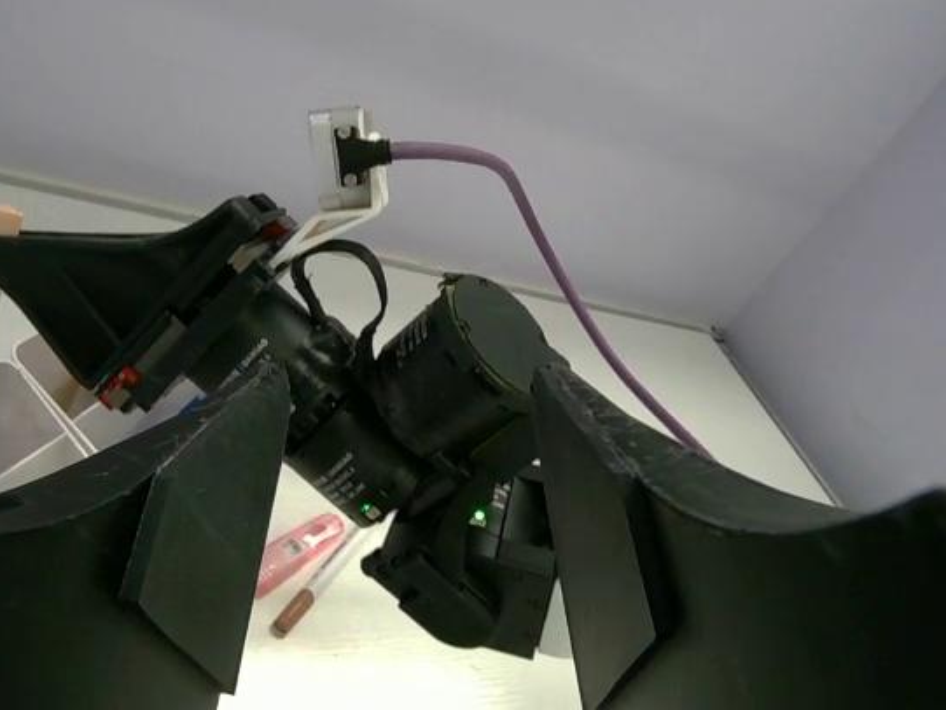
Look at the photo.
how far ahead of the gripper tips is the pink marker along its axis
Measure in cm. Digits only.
8.2

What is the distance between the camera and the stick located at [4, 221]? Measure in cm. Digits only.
27.8

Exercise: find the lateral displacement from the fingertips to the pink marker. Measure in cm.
left: 9.3

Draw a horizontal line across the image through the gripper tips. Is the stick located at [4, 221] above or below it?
above

